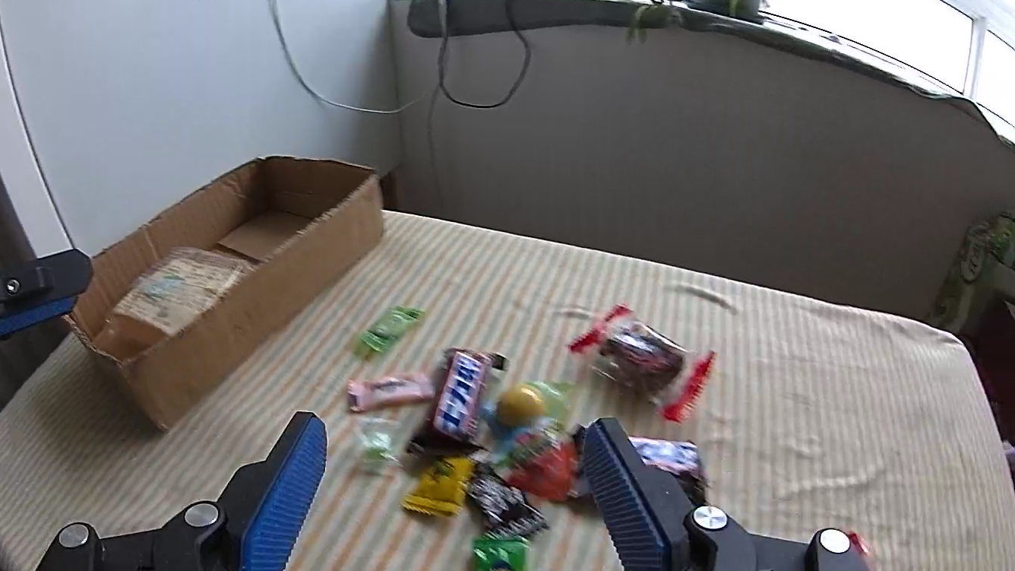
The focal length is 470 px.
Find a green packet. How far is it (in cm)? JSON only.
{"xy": [388, 327], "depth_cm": 31.9}
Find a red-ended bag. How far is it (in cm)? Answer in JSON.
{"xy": [641, 358], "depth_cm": 25.4}
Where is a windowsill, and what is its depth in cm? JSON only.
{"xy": [600, 8], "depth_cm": 56.5}
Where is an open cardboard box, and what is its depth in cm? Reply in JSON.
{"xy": [267, 309], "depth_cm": 30.4}
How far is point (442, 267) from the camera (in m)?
0.38
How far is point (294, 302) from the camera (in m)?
0.33
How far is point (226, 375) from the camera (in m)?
0.29
